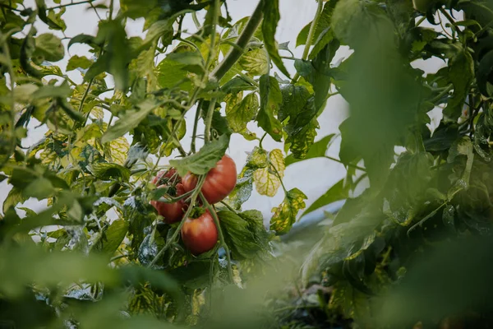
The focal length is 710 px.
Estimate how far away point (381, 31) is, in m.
0.692
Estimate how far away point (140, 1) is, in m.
0.636
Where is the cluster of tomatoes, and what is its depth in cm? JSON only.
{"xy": [211, 192], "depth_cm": 96.8}
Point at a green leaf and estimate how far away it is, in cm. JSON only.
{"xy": [459, 82], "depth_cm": 88.3}
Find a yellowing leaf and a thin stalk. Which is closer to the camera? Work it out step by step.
Yellowing leaf: at (270, 174), depth: about 111.8 cm
Thin stalk: at (181, 222), depth: about 90.8 cm
Compare the depths: 90.8 < 111.8
Closer: thin stalk
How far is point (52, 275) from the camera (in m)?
0.512
